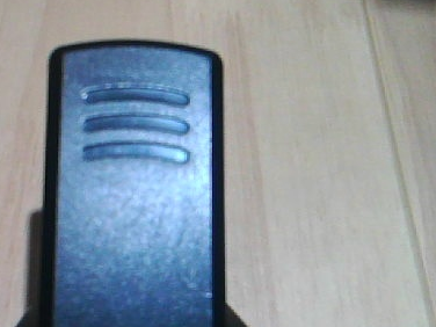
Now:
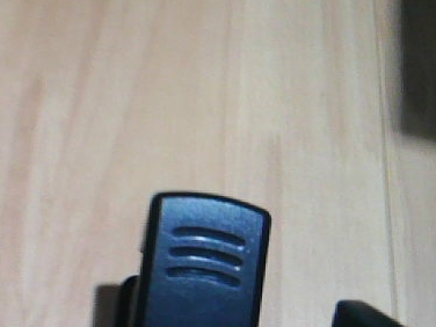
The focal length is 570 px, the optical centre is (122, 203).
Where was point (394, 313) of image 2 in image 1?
[405, 204]
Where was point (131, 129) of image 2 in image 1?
[52, 27]
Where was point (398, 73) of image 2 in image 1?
out of view
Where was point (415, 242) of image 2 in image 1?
[419, 117]
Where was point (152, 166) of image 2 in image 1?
hidden
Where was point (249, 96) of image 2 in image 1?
out of view
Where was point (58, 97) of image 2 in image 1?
out of view
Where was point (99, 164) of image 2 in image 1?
[15, 74]
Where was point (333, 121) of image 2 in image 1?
out of view
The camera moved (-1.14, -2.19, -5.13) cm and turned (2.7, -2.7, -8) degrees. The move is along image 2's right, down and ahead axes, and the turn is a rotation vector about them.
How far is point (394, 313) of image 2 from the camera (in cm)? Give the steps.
Same point in image 1: (405, 204)
Lens distortion: small
Without the rotation = (405, 204) rotated by (-2.7, 2.7, 8) degrees = (435, 274)
Parallax in x = 435 − 394 = 41 px
Pixels from centre = 435 − 122 = 313 px
Depth = (focal length × move right − pixels from centre × move ahead) ÷ parallax = (570 × (-1.14) − 313 × (-5.13)) ÷ 41 = (-649.8 − (-1605.69)) ÷ 41 = 955.89 ÷ 41 = 23.3 cm
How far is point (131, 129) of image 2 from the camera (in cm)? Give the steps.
Same point in image 1: (52, 27)
Lens distortion: small
Without the rotation = (52, 27) rotated by (-2.7, 2.7, 8) degrees = (103, 51)
Parallax in y = 51 − 129 = -78 px
Pixels from centre = 51 − 203 = -152 px
Depth = (focal length × move down − pixels from centre × move ahead) ÷ parallax = (570 × (-2.19) − (-152) × (-5.13)) ÷ (-78) = (-1248.3 − 779.76) ÷ (-78) = -2028.06 ÷ (-78) = 26.0 cm
